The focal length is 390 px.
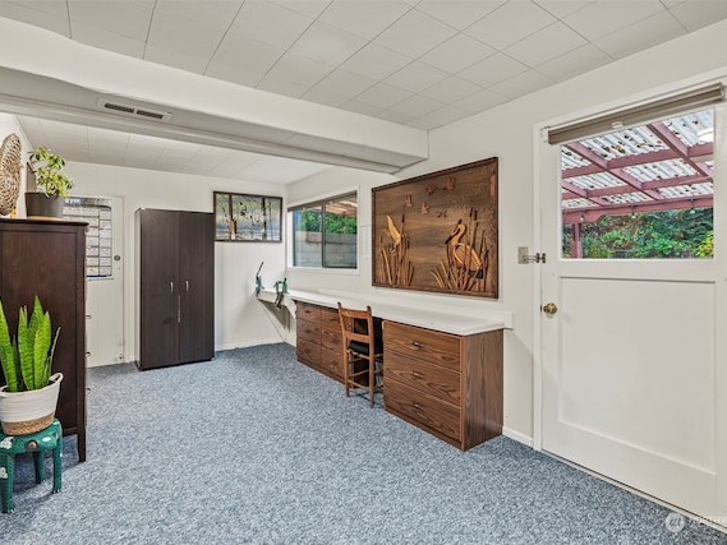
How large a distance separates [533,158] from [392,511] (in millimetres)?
2331

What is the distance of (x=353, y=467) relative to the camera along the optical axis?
2388mm

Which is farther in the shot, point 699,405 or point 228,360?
point 228,360

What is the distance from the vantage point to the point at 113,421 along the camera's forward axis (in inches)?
119

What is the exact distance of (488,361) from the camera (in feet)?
9.15

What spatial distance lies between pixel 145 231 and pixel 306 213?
2.16m

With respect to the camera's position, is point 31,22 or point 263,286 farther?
point 263,286

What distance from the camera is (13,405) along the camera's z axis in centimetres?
199

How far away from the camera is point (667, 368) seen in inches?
83.6

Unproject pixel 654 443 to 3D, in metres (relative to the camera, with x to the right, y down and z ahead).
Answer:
(1.58, 0.93, 2.17)

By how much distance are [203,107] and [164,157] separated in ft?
7.54

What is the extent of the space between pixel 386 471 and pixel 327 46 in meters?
2.45

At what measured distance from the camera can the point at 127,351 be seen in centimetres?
482

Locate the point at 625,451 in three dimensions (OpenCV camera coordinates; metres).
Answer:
(1.49, 1.02, 2.26)

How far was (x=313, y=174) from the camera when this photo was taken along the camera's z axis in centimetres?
531

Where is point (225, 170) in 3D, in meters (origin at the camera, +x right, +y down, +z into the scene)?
(-1.78, -1.31, 4.94)

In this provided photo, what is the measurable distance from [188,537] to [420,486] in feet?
3.97

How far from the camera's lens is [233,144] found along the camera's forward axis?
297cm

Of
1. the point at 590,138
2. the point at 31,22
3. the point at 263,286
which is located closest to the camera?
the point at 31,22

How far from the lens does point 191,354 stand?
4703 millimetres

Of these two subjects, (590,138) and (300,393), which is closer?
(590,138)

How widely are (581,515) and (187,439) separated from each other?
247 cm

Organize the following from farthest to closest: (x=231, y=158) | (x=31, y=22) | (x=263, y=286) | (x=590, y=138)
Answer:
(x=263, y=286) → (x=231, y=158) → (x=590, y=138) → (x=31, y=22)
